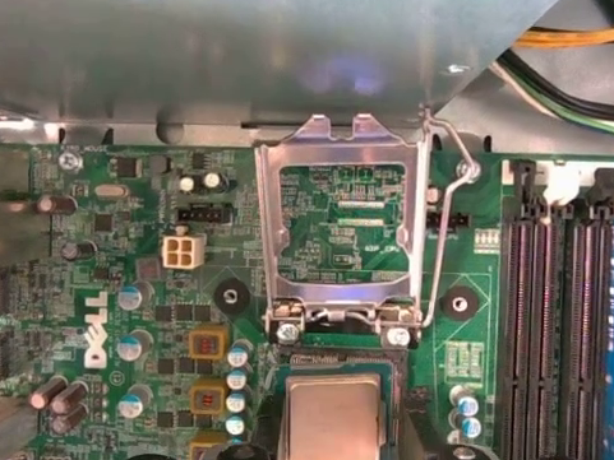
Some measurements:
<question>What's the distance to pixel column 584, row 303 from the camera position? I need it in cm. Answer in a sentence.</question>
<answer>Looking through the camera, pixel column 584, row 303 is about 15.7 cm away.</answer>
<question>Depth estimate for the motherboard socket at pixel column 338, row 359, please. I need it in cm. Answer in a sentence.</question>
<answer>In camera coordinates, the motherboard socket at pixel column 338, row 359 has a depth of 16.0 cm.</answer>
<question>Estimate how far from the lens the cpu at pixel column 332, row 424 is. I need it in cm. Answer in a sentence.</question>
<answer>The cpu at pixel column 332, row 424 has a depth from the camera of 15.7 cm.</answer>
